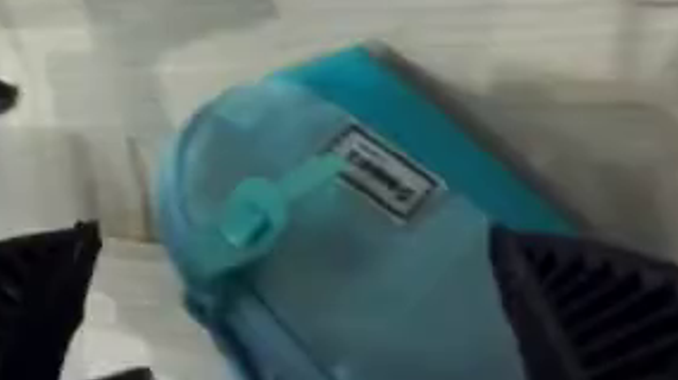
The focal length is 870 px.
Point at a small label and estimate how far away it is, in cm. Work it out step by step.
Position in the image: (393, 181)
Edge pixels: (337, 141), (424, 204)
Size in pixels = √((424 − 337)² + (204 − 141)²) = 107 px
Physical size ≈ 2.9 cm
Depth = focal length × physical size ÷ size in pixels = 870 × 2.9 ÷ 107 = 23.6 cm
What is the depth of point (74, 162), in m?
0.38
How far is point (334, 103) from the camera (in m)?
0.25
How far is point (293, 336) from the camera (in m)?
0.20
